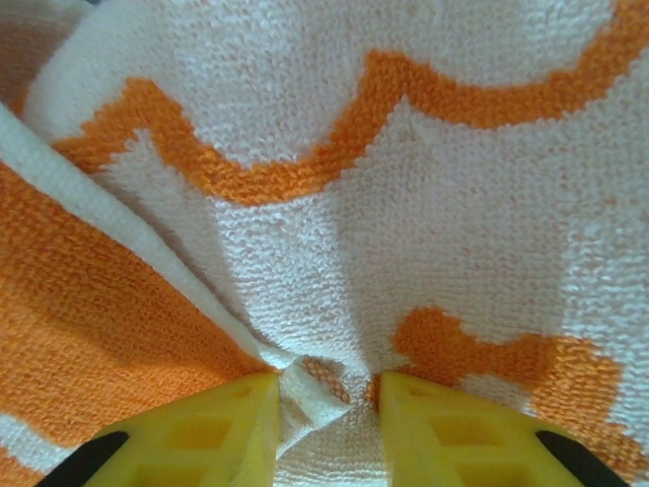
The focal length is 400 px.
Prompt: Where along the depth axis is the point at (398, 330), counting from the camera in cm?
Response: About 8.0 cm

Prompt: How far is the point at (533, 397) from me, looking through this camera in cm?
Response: About 7.6 cm

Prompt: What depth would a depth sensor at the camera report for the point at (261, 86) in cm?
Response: About 6.6 cm

